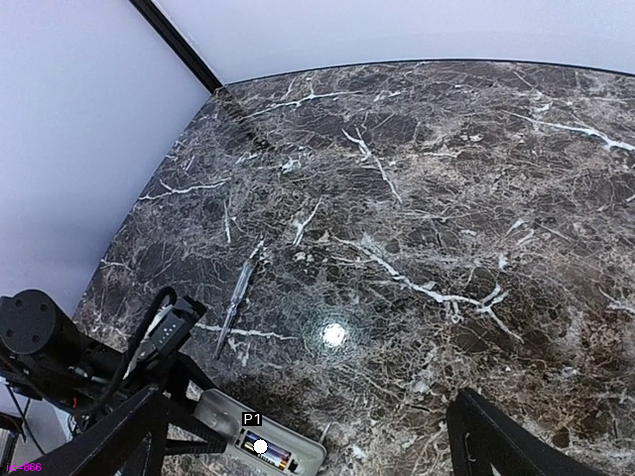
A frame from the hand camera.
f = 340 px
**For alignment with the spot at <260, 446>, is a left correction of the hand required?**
Yes.

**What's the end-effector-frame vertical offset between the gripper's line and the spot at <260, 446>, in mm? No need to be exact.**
Down 206 mm.

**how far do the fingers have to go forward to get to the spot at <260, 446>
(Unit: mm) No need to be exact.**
102 mm.

